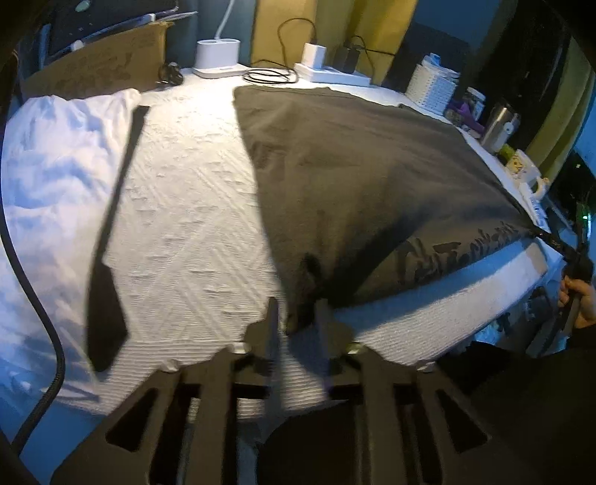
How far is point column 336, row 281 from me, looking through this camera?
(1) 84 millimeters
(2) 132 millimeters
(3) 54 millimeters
(2) 132 millimeters
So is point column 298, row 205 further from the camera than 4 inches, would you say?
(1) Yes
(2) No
(1) Yes
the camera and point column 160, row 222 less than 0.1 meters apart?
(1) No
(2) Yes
(1) No
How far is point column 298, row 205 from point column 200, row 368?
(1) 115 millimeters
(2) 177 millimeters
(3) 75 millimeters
(1) 115 millimeters
